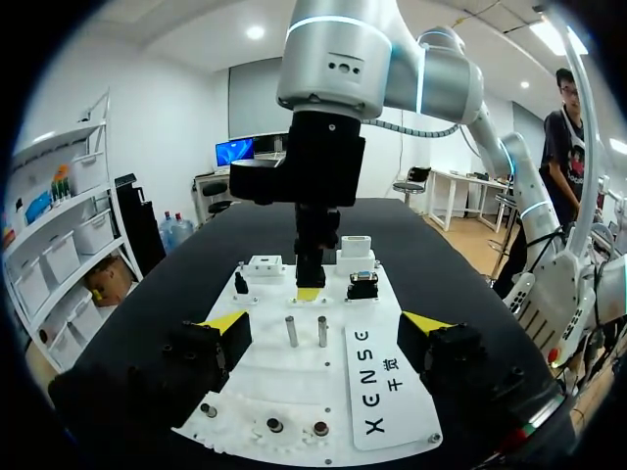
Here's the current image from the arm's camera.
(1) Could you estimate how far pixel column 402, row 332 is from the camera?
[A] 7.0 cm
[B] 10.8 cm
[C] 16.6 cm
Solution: B
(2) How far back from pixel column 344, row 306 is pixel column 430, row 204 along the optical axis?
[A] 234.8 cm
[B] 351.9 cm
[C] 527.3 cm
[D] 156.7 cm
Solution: A
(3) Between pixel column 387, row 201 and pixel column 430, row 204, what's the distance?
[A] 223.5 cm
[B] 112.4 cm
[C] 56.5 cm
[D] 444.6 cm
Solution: A
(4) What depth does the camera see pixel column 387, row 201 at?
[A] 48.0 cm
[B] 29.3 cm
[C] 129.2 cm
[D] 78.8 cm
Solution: D
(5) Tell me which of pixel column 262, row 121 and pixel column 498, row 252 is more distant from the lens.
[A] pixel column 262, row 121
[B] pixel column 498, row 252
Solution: A
